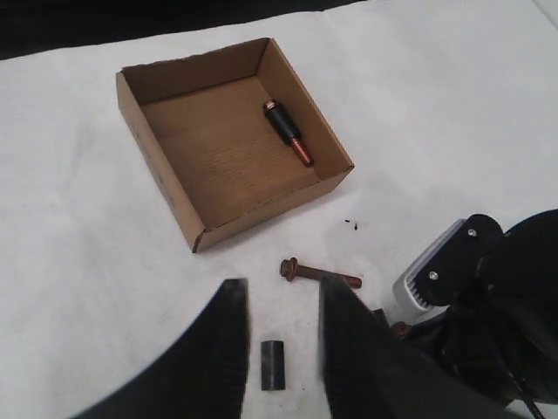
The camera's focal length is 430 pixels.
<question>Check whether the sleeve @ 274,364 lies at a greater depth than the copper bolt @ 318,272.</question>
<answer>No</answer>
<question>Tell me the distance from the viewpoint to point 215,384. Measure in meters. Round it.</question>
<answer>Depth: 0.07m.</answer>
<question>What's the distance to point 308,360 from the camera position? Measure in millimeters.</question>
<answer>Depth: 340mm.</answer>
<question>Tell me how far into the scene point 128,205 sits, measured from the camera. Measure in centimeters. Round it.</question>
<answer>Point 128,205 sits about 35cm away.</answer>
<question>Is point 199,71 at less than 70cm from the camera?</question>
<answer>Yes</answer>
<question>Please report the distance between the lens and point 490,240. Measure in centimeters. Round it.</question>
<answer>Point 490,240 sits about 26cm away.</answer>
